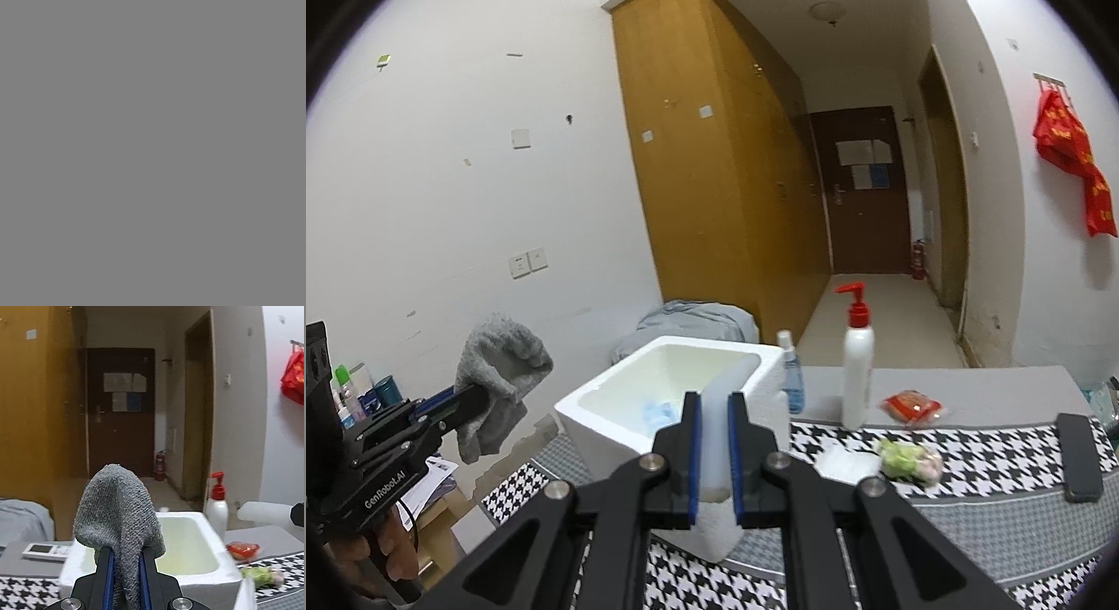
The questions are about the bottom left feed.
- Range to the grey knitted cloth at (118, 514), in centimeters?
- 11 cm
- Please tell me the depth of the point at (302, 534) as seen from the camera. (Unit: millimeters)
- 187 mm
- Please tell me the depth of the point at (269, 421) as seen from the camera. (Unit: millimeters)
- 1435 mm
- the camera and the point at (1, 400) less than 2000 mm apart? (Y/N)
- Y
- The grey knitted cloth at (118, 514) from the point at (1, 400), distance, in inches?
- 58 in
